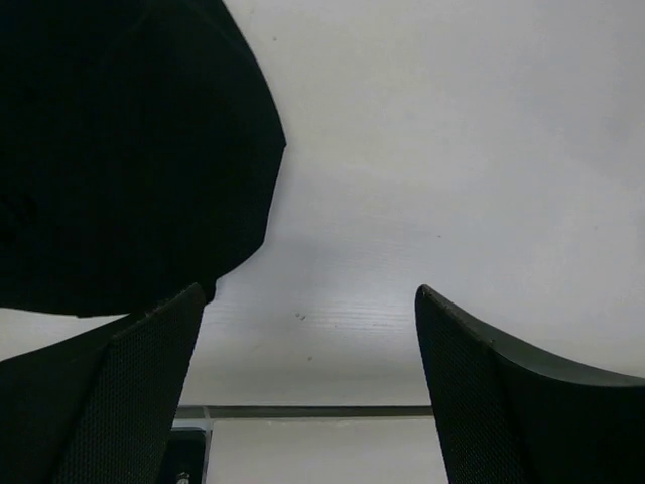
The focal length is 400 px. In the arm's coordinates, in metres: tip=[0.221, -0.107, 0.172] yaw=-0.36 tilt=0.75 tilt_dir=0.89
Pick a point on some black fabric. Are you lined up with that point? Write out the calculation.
Black fabric: at (142, 138)
Spot straight below the gripper: (255, 230)
Error right in the picture ~ -0.076 m
Error up in the picture ~ 0.066 m
Picture right, in the arm's axes = (cos(yaw), sin(yaw)) = (cos(-0.36), sin(-0.36)) = (0.936, -0.352)
Picture up, in the arm's axes = (-sin(yaw), cos(yaw)) = (0.352, 0.936)
Move = error right * picture right + error up * picture up = -0.076 * (0.936, -0.352) + 0.066 * (0.352, 0.936) = (-0.048, 0.089) m
Goal = tip + move = (0.221, -0.107) + (-0.048, 0.089) = (0.173, -0.018) m
Length of the move = sqrt((-0.048)**2 + 0.089**2) = 0.101 m
Lined up (within 0.02 m)? 0.101 >= 0.02, so no
